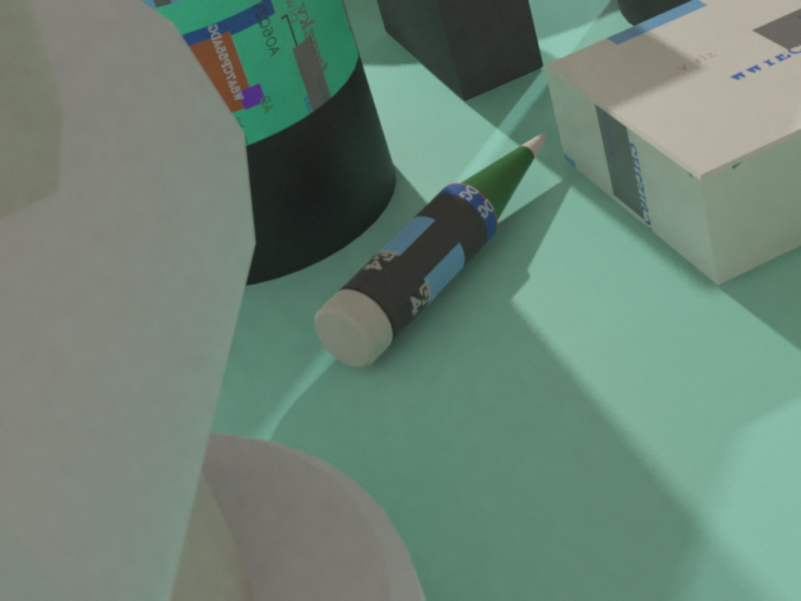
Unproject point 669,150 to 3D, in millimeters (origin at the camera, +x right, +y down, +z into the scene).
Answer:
(61, -34, 323)

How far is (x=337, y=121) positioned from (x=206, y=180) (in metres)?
0.162

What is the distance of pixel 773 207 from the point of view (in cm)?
32.2

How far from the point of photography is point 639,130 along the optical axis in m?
0.333

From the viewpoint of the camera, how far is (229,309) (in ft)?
0.721

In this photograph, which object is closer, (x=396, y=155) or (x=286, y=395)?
(x=286, y=395)

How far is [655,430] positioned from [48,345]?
6.58 inches

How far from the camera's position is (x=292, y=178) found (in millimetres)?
367

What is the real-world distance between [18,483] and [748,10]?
0.273 metres

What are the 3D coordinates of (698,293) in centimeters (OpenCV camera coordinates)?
(6.8, -0.2, 32.8)

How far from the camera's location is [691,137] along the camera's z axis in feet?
1.065

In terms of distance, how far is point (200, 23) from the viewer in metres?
0.338

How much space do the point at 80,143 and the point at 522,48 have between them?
10.39 inches

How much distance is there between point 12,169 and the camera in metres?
0.166

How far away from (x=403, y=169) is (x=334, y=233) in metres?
0.040

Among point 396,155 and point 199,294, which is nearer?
point 199,294

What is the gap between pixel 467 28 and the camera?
0.421 meters

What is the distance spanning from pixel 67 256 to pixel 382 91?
0.293m

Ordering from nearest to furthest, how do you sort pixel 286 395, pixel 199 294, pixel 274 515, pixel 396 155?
1. pixel 199 294
2. pixel 274 515
3. pixel 286 395
4. pixel 396 155

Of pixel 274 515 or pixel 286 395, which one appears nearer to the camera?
pixel 274 515

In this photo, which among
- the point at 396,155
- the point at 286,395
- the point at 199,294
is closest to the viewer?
the point at 199,294

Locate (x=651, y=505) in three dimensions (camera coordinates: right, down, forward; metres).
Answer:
(0.049, 0.040, 0.278)

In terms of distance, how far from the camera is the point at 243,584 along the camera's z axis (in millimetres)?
232
